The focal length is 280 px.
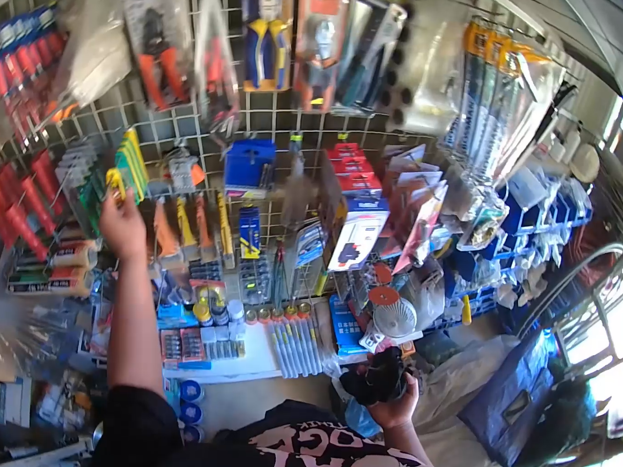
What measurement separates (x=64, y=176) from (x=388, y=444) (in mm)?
838

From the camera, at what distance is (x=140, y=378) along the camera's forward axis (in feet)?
1.126

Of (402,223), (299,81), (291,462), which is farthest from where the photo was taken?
(402,223)

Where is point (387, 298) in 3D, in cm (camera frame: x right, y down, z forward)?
(27.1, 22.1, 94.2)

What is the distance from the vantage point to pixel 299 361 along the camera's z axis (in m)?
1.168

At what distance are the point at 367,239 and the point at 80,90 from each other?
0.577 metres

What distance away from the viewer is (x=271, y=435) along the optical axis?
36.4 cm

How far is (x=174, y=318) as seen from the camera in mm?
1023

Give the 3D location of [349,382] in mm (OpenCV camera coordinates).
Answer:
(88, 299, 514)

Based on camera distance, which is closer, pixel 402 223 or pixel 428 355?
pixel 402 223

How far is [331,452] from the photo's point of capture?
301 millimetres

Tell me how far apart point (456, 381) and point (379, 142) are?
4.158 feet

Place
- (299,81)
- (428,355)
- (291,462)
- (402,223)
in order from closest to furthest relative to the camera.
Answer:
(291,462) → (299,81) → (402,223) → (428,355)

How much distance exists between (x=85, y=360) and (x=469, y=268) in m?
1.632

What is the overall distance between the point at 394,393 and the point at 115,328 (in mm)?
513

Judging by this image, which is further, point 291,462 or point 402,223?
point 402,223

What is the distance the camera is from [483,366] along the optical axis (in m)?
1.188

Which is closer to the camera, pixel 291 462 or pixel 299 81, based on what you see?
pixel 291 462

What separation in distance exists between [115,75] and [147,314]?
397 mm

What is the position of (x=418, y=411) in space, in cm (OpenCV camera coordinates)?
(61.6, 92.8, 120.8)

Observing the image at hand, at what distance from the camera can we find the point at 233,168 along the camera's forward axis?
22.46 inches

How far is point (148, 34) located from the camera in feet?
0.930

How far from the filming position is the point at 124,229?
38.8 centimetres
